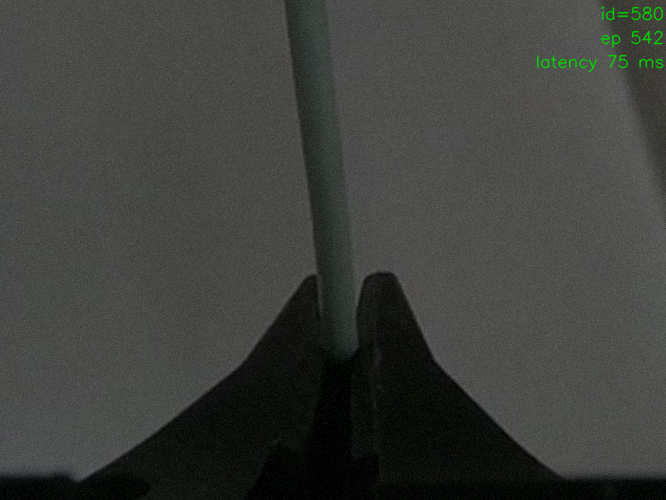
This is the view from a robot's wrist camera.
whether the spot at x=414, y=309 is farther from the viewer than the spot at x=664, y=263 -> no
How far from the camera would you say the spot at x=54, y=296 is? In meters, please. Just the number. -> 0.462
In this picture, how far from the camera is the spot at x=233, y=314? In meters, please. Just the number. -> 0.502
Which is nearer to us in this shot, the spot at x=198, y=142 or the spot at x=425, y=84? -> spot at x=198, y=142
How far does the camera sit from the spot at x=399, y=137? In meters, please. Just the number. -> 0.573
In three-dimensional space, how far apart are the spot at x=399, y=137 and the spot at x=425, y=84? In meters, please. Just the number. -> 0.042
